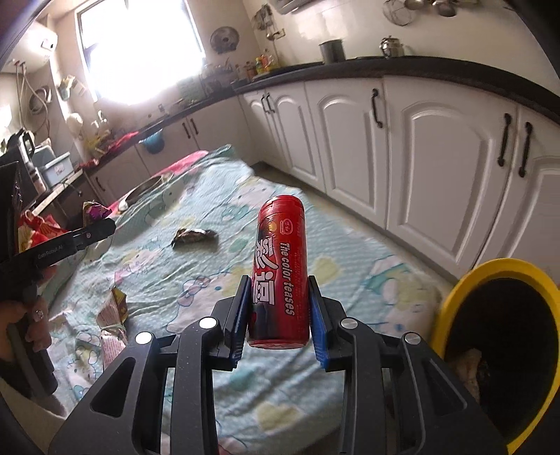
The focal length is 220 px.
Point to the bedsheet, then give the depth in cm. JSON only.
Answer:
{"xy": [196, 280], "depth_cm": 23.2}

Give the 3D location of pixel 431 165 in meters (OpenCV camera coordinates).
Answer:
(0.431, -0.181, 0.474)

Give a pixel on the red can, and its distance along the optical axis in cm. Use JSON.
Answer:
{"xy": [280, 271], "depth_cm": 10.3}

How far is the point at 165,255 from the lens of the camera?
0.28 metres

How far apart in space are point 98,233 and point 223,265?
0.15 m

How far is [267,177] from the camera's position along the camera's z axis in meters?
1.57

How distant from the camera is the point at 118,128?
4.528 ft

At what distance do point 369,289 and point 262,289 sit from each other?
116 mm

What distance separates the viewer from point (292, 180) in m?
1.43

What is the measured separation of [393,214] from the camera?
724mm

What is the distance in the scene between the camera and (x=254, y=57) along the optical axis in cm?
159.5

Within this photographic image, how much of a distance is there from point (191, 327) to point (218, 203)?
29.6 centimetres

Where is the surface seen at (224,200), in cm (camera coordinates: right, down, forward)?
(-9.0, -4.9, 34.8)

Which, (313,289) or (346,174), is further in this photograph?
(346,174)

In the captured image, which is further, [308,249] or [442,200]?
[442,200]

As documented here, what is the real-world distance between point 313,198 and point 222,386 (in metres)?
1.19

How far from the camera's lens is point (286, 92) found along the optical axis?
89.1 centimetres

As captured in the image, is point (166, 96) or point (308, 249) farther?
point (166, 96)

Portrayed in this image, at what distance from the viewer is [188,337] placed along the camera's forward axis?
0.215 feet
